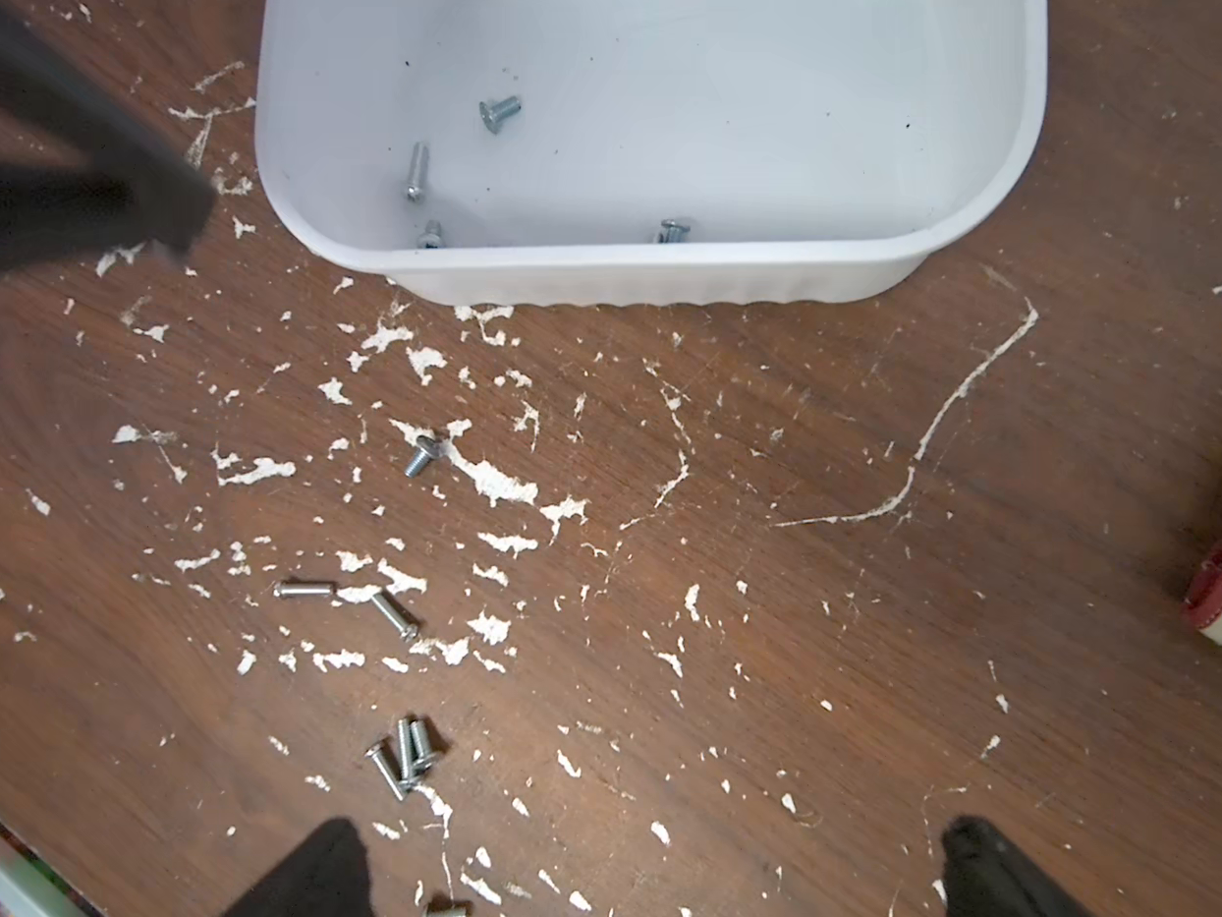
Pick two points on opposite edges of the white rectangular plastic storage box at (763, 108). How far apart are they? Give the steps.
True span ~ 24.1 cm
Edge pixels: (256, 108), (1042, 108)
Span in the image = 1042 - 256 = 786 px
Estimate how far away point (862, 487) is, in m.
0.245
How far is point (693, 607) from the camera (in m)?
0.248
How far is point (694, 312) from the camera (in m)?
0.260
